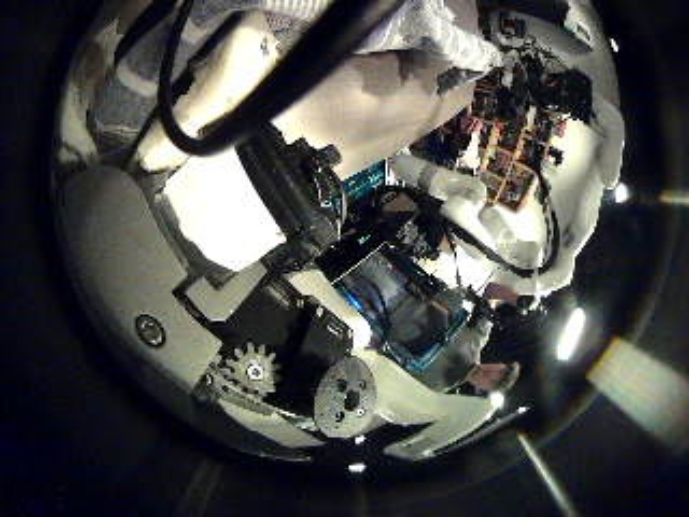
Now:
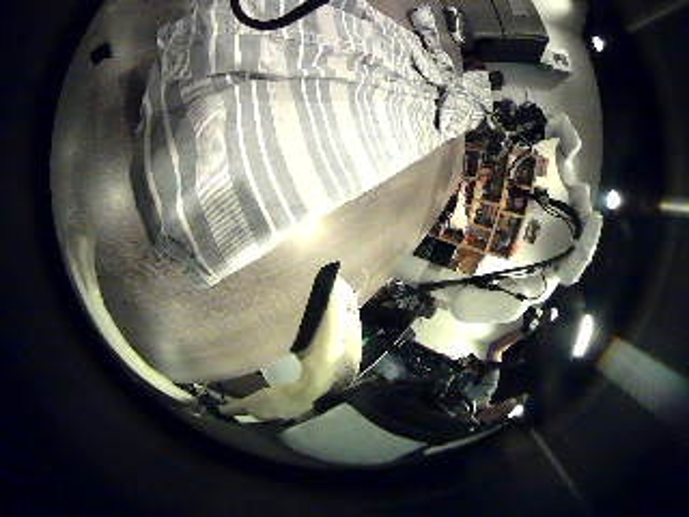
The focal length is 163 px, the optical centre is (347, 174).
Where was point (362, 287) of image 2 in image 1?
[358, 144]
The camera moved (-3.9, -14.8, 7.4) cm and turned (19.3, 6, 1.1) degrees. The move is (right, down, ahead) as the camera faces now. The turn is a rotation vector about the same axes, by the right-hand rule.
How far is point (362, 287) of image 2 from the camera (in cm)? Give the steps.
Match in image 1: (358, 144)
Lens distortion: too large to triangulate
Depth by eye ≈ 25.0 cm
